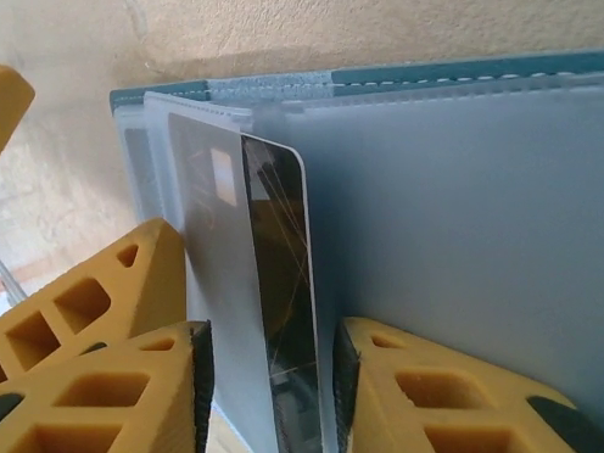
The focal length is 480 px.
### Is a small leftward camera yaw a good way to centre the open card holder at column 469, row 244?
no

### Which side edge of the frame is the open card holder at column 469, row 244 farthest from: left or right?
left

